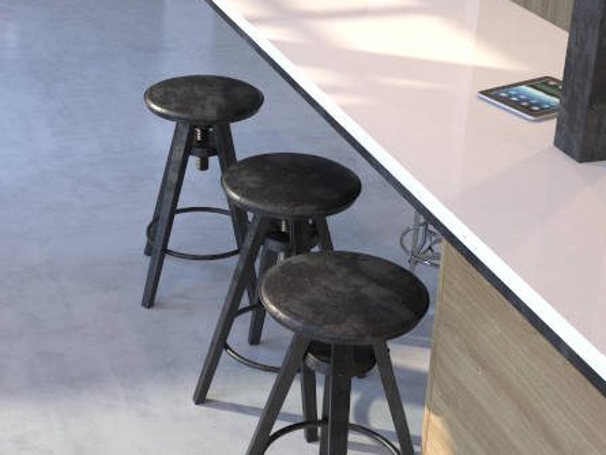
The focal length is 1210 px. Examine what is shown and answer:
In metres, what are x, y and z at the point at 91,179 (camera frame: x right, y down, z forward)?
(-0.78, -0.18, 4.44)

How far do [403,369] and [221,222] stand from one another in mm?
1018

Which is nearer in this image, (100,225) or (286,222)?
(286,222)

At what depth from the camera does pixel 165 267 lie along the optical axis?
3.87 m

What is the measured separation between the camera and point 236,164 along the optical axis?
10.2 feet

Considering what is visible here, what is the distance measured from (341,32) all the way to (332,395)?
1096 millimetres

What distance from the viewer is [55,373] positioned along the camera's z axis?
331cm

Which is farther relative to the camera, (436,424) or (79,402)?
(79,402)

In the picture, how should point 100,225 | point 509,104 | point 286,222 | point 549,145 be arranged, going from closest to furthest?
point 549,145, point 509,104, point 286,222, point 100,225

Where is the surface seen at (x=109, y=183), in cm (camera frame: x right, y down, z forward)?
(-71, -16, 442)

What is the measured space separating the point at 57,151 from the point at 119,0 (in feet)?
6.85

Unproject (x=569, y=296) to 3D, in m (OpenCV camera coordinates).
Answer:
(0.43, 0.11, 2.01)

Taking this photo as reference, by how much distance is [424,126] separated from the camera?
264cm

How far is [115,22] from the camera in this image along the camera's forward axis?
6.15 meters

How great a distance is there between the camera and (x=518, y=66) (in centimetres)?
303

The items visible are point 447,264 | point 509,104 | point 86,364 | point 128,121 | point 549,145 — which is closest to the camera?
point 447,264

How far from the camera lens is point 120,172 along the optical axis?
4505 millimetres

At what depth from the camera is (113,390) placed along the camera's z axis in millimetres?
3262

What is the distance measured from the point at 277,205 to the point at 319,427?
640 millimetres

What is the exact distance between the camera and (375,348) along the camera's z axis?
8.54ft

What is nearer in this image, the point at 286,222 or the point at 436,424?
the point at 436,424

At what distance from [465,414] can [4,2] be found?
15.6 ft

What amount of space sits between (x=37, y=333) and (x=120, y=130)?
5.08 ft
